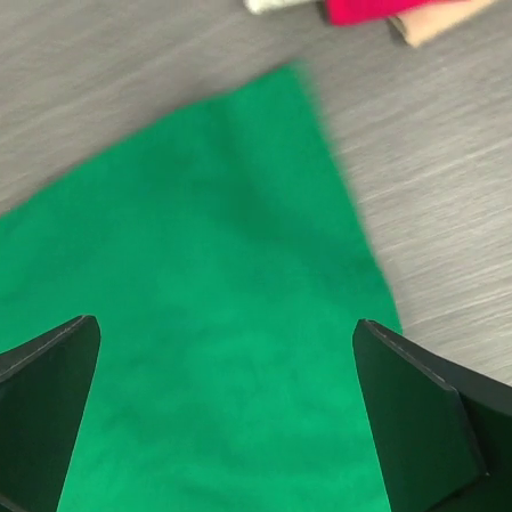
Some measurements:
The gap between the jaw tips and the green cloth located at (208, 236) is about 14.7cm.
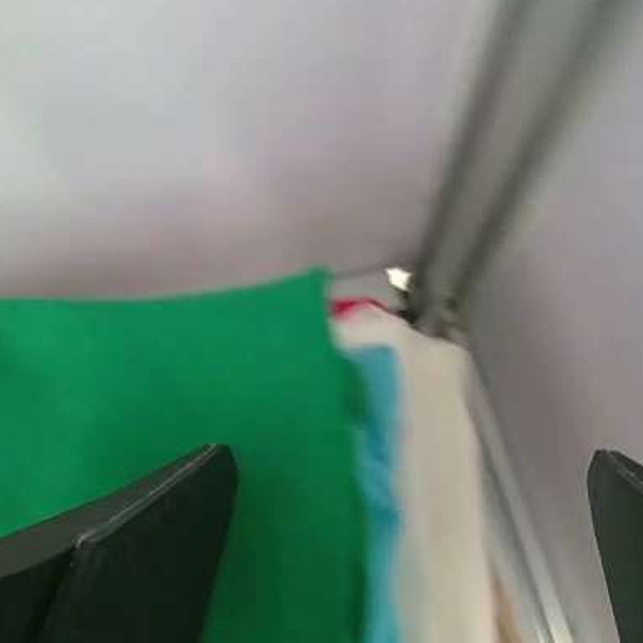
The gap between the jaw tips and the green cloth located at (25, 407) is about 12.0cm.
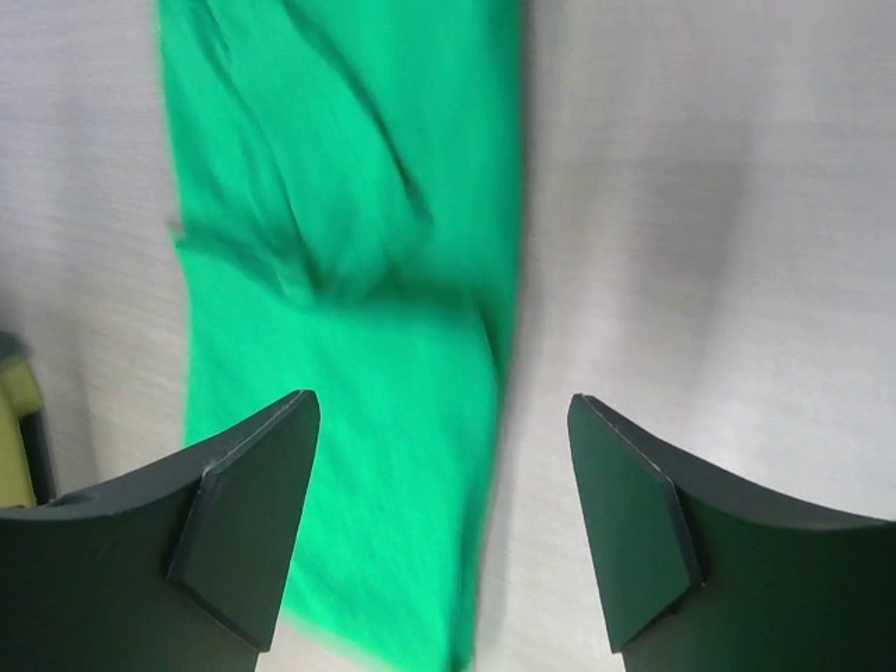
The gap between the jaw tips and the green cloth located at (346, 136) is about 14.3cm.
